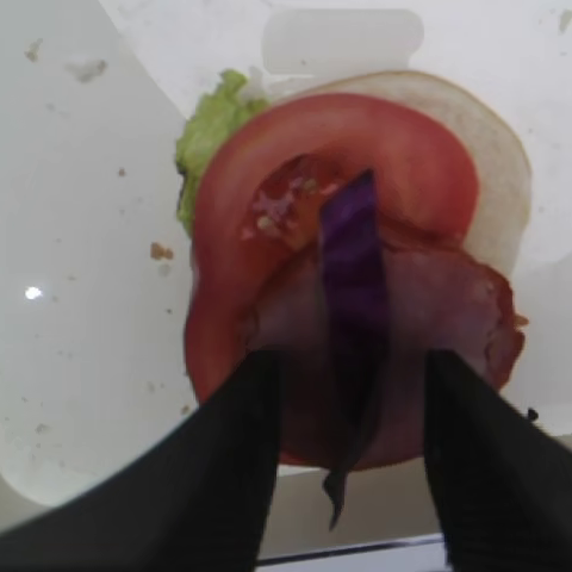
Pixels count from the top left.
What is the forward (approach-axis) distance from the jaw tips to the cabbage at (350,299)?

Around 6 mm

